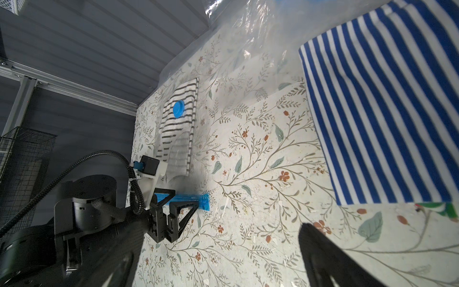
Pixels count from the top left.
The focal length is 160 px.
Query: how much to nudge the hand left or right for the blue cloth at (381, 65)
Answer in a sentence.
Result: Compared with the fingertips, the blue cloth at (381, 65) sits off to the side by 146 mm right.
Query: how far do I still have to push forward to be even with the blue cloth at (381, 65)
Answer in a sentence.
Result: The gripper's remaining advance to be level with the blue cloth at (381, 65) is 100 mm.
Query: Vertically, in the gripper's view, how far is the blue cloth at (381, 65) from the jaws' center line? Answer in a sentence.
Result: Looking through the wrist camera, the vertical separation between the gripper's forward line and the blue cloth at (381, 65) is 80 mm up.
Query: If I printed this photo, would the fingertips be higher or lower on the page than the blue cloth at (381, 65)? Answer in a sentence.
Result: The fingertips are lower in the photo.
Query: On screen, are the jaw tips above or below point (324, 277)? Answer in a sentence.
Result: In the image, the jaw tips are above point (324, 277).
